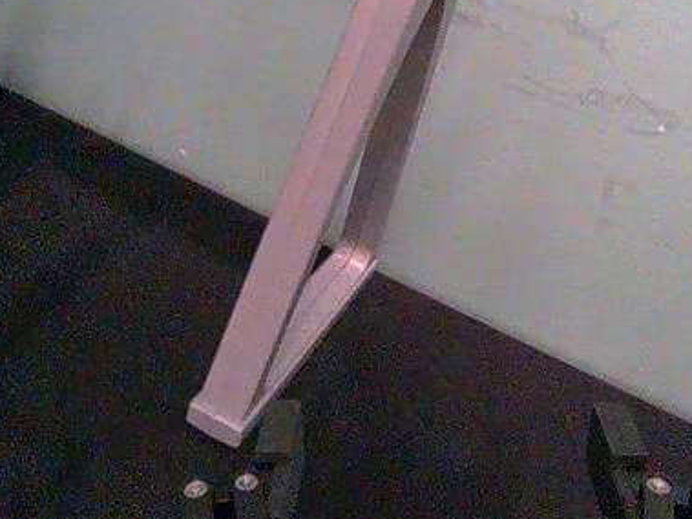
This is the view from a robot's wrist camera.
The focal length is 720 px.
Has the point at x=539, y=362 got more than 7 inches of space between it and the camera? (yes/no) Yes
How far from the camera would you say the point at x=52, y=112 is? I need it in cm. Depth: 48.5 centimeters.
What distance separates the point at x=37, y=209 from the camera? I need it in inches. It's about 15.7 inches away.
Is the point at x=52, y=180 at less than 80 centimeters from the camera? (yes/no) Yes
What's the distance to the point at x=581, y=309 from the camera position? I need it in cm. It's roughly 41.7 centimeters from the lens.
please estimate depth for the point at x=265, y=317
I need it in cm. I'd estimate 28.9 centimeters.
